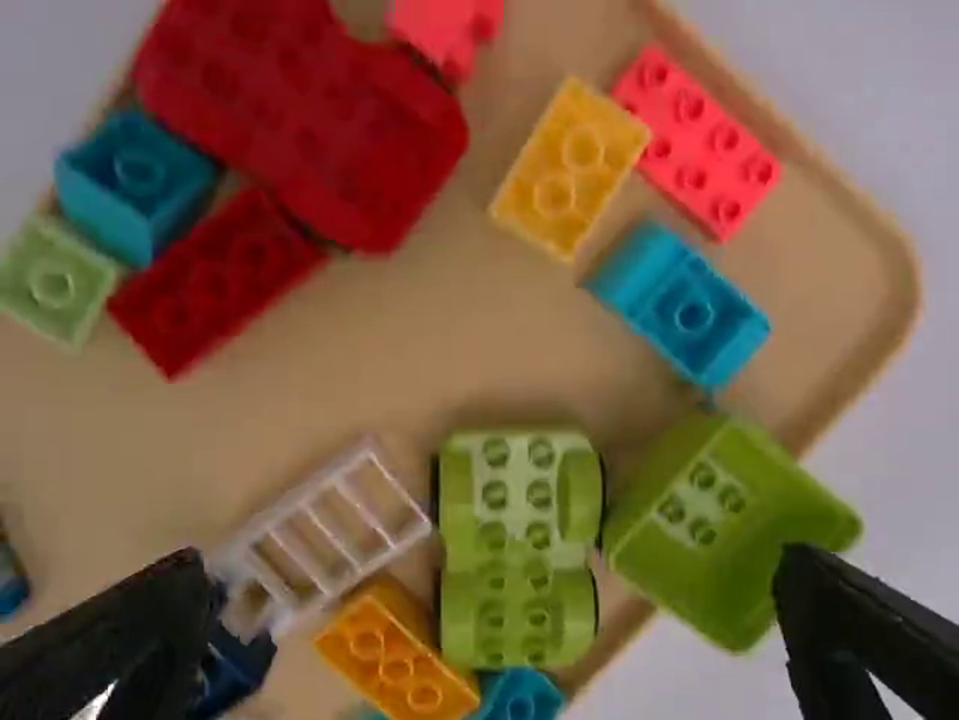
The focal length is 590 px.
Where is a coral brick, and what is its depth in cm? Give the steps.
Position in the image: (699, 143)
Endpoints: (619, 79), (753, 210)
Size in the image = √((753 − 619)² + (210 − 79)²) = 187 px
Physical size ≈ 6.5 cm
Depth = focal length × physical size ÷ size in the image = 590 × 6.5 ÷ 187 = 20.5 cm
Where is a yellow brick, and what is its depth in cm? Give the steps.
Position in the image: (570, 167)
Endpoints: (527, 239), (613, 100)
Size in the image = √((613 − 527)² + (239 − 100)²) = 163 px
Physical size ≈ 5.1 cm
Depth = focal length × physical size ÷ size in the image = 590 × 5.1 ÷ 163 = 18.5 cm
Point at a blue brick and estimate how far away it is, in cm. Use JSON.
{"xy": [684, 306], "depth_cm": 19.8}
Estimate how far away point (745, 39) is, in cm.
20.3
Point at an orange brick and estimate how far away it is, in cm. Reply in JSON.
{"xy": [391, 653], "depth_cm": 21.9}
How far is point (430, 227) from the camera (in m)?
0.209
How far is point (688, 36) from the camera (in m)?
0.195
